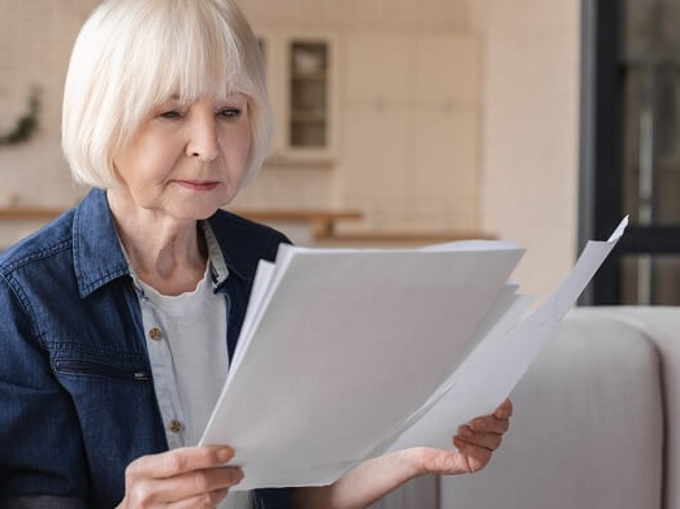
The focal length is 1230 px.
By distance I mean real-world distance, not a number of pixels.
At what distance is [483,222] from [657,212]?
4.94m

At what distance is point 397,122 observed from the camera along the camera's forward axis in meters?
8.72

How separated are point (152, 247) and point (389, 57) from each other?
7.46 meters

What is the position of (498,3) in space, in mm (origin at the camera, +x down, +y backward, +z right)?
(-1743, -8560, 1098)

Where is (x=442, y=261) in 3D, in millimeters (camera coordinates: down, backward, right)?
(6, -990, 82)

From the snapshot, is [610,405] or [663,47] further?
[663,47]

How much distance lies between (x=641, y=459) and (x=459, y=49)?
7279mm

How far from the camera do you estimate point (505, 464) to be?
1.70 m

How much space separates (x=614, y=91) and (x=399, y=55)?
5063 mm

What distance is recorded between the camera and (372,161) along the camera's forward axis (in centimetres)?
868

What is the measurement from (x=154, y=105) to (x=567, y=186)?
650 centimetres

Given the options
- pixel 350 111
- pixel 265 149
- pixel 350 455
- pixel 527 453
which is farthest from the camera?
pixel 350 111

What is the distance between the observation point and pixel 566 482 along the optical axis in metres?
1.73

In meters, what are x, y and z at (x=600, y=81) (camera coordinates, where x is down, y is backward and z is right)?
(-0.52, -3.75, 0.79)

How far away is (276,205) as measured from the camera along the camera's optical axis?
8.78 m

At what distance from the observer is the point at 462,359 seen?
115cm

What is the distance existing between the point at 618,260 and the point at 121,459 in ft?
9.25

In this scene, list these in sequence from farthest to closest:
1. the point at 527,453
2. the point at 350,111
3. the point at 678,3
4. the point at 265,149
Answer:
the point at 350,111
the point at 678,3
the point at 527,453
the point at 265,149

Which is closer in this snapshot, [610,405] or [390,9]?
[610,405]

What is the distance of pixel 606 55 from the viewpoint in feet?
12.3

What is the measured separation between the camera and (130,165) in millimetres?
1277

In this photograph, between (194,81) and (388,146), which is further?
(388,146)

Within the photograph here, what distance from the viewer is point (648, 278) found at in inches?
156
